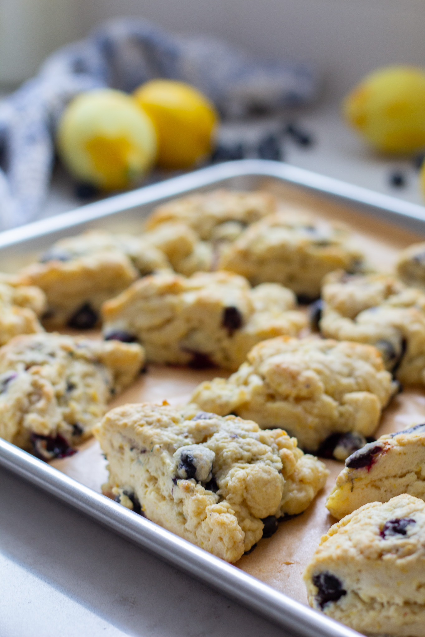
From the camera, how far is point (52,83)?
69.9 cm
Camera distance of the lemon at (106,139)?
64.4 cm
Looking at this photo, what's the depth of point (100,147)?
64.7 cm
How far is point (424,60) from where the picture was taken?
83.9 cm
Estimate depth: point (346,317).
49.2 cm
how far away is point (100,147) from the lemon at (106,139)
0.7 cm
